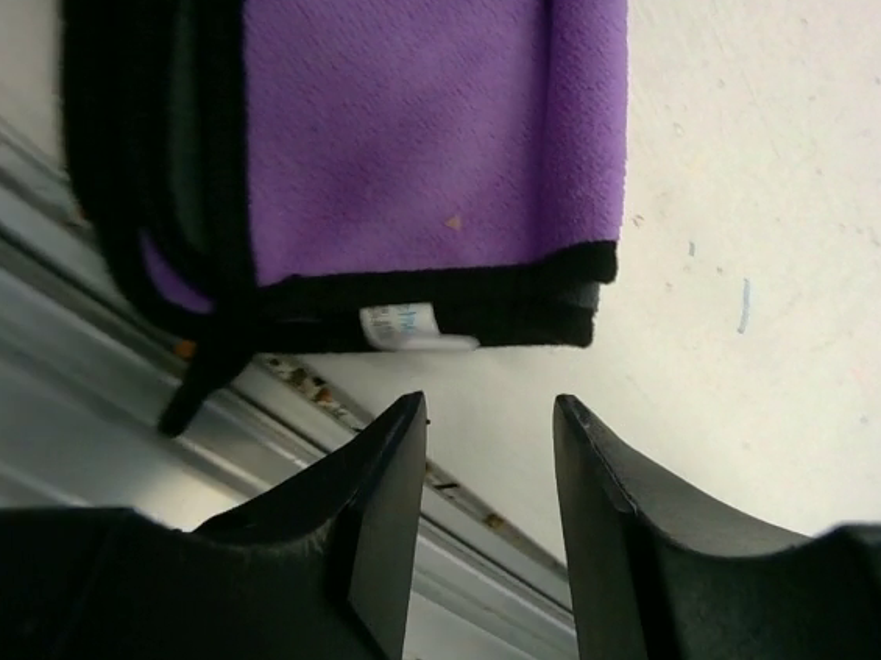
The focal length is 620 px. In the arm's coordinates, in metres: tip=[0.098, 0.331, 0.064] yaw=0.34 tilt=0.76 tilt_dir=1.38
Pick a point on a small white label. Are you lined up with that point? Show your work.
Small white label: pixel (393, 326)
Going straight down, the gripper lands at: (412, 353)
Gap right in the picture ≈ -0.016 m
Gap up in the picture ≈ 0.016 m
Picture right, in the arm's axes = (cos(yaw), sin(yaw)) = (cos(0.34), sin(0.34)) = (0.943, 0.333)
Picture up, in the arm's axes = (-sin(yaw), cos(yaw)) = (-0.333, 0.943)
Move = gap right × picture right + gap up × picture up = -0.016 × (0.943, 0.333) + 0.016 × (-0.333, 0.943) = (-0.020, 0.010) m
New position = tip + move = (0.098, 0.331) + (-0.020, 0.010) = (0.078, 0.341) m
Distance to move = √((-0.020)² + 0.010²) = 0.022 m
Lined up (within 0.02 m)? 0.022 ≥ 0.02, so no
